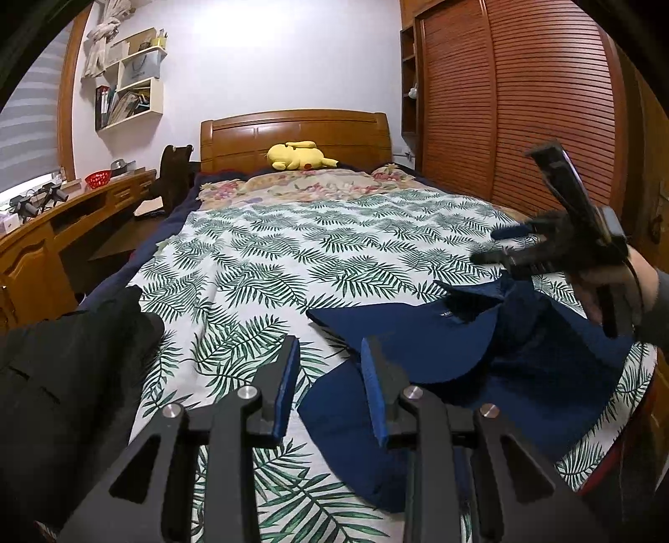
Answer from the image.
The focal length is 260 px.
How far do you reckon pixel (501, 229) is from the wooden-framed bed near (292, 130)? Close to 1.8 m.
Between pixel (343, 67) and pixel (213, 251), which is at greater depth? Pixel (343, 67) is the more distant one.
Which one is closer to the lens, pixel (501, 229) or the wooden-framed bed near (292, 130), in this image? Pixel (501, 229) is nearer.
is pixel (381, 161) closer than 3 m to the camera Yes.
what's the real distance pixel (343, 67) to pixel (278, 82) ~0.5 m
